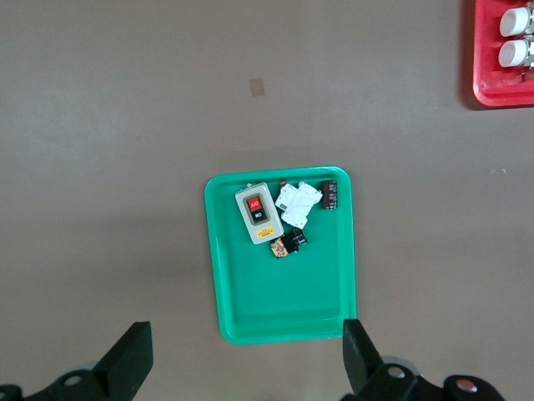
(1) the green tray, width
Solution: 265 millimetres, roughly.
